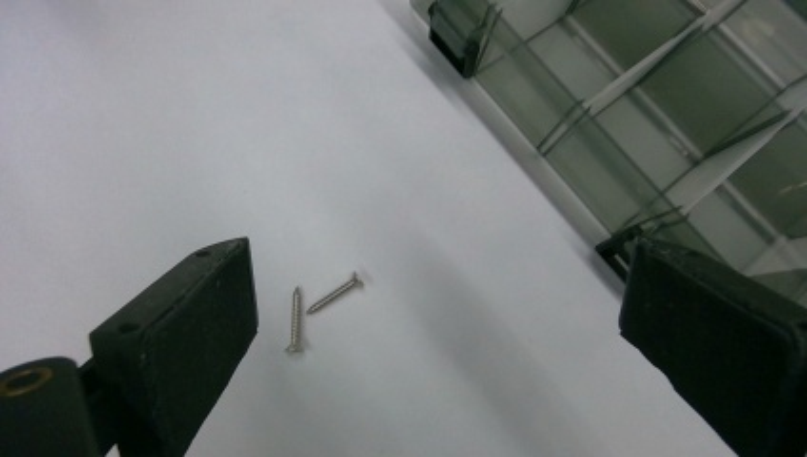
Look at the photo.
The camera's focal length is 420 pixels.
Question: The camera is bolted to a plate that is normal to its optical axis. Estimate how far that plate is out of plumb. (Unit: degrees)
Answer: 75

